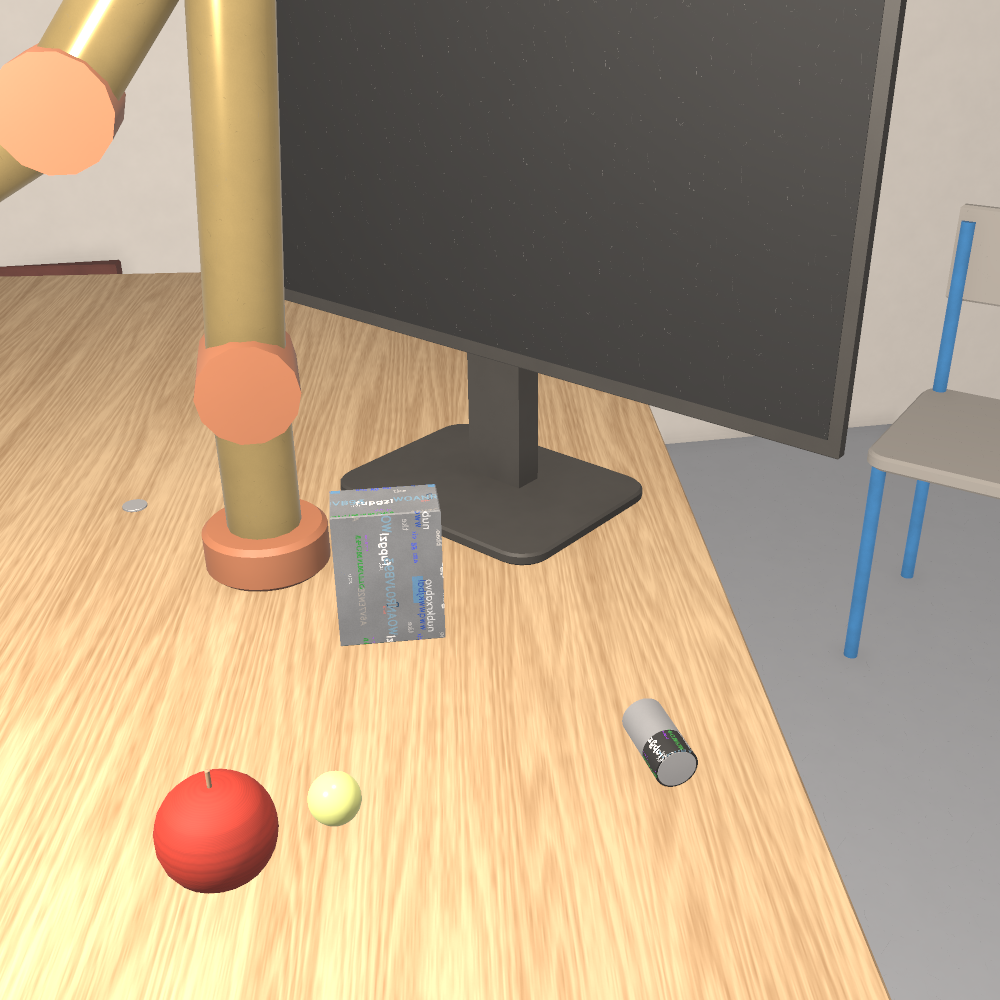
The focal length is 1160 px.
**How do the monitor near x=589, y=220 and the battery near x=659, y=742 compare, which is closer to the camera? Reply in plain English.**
Looks like the battery.

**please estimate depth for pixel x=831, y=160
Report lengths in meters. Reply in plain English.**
The camera is 0.683 metres from pixel x=831, y=160.

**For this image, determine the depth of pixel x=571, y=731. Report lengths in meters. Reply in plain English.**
It's roughly 0.701 metres from the lens.

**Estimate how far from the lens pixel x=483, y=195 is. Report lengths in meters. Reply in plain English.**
Pixel x=483, y=195 sits about 0.868 metres away.

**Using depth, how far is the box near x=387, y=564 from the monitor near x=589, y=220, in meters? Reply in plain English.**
roughly 0.280 metres

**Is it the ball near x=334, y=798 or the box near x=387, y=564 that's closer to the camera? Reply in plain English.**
Going with the ball.

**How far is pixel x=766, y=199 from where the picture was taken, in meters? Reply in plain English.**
It's 0.719 metres away.

